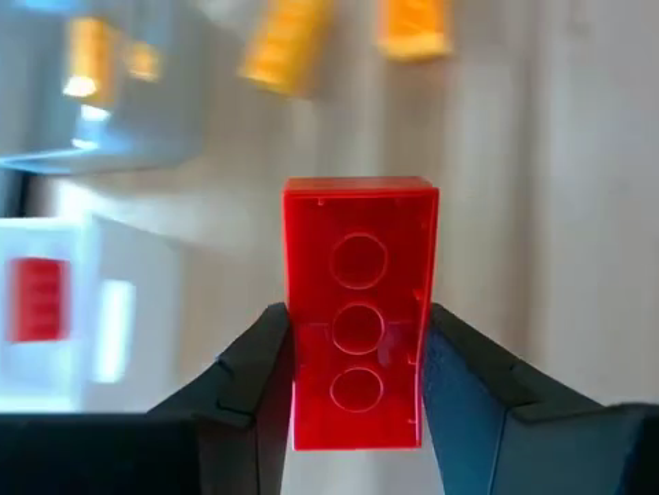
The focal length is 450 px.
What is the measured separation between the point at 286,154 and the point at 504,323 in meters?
0.163

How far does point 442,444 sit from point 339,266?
3.9cm

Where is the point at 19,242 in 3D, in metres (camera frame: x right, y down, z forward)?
(-0.261, -0.004, 0.363)

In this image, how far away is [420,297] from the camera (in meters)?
0.093

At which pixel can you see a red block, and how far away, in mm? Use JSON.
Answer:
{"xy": [359, 310], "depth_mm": 93}

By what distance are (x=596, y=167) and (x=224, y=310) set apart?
0.224 meters

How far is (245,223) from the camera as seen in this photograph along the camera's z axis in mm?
291

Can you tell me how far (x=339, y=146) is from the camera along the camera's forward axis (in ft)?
0.887

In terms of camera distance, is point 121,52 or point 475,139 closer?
point 475,139

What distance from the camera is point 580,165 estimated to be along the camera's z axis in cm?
21.6

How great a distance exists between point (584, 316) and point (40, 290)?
0.357 meters

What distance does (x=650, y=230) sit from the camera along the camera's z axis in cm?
20.1

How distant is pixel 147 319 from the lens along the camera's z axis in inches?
10.53

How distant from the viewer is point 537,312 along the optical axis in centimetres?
21.6

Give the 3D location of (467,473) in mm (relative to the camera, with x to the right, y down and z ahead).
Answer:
(23, 38, 74)

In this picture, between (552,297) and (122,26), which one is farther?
(122,26)

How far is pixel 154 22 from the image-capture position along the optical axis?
329mm

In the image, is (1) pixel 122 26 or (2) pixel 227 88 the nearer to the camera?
(2) pixel 227 88
